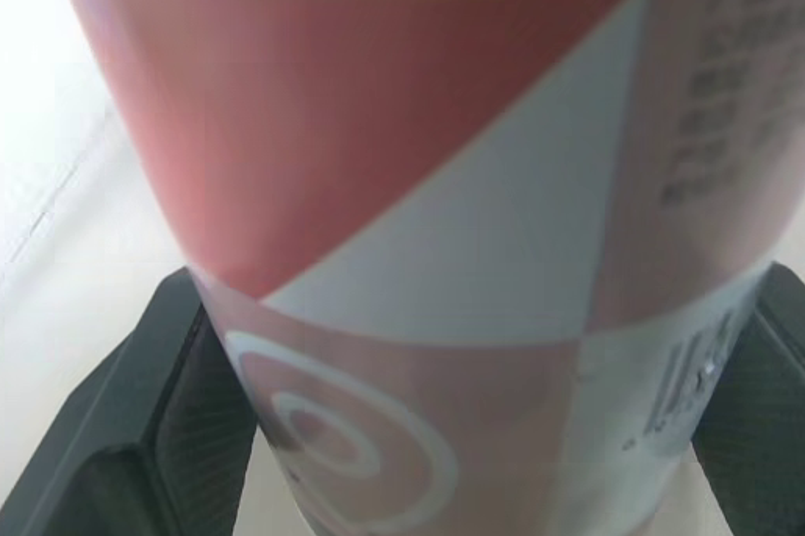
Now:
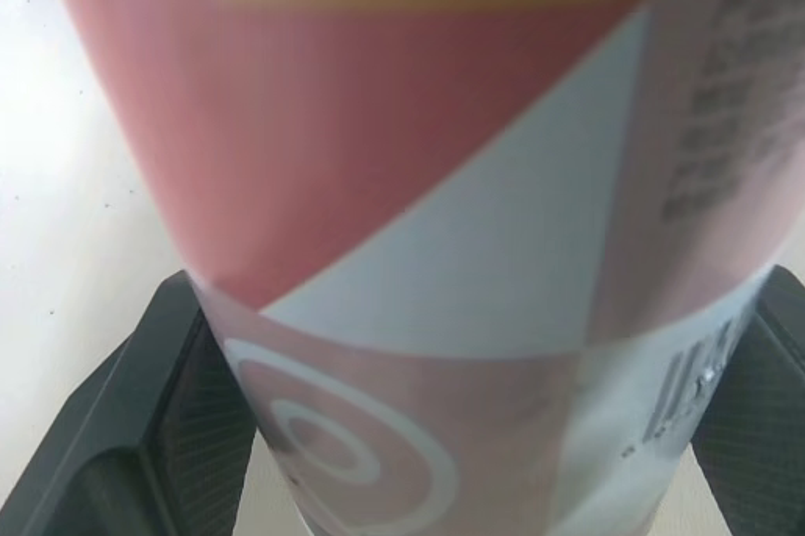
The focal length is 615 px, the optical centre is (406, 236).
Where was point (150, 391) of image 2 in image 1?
on the gripper
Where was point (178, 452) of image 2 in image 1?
on the gripper
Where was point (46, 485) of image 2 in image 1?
on the gripper
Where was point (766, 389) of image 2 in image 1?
on the gripper
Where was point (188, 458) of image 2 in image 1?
on the gripper
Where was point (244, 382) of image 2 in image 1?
on the gripper
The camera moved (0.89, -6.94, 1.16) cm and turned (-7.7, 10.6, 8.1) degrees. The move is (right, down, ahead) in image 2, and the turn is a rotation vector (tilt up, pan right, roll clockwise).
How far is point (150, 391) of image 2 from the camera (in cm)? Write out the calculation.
Same point in image 1: it moves with the camera, so can't triangulate
Depth ≈ 5.9 cm
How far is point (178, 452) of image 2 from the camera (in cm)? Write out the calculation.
Same point in image 1: it moves with the camera, so can't triangulate
Depth ≈ 6.0 cm
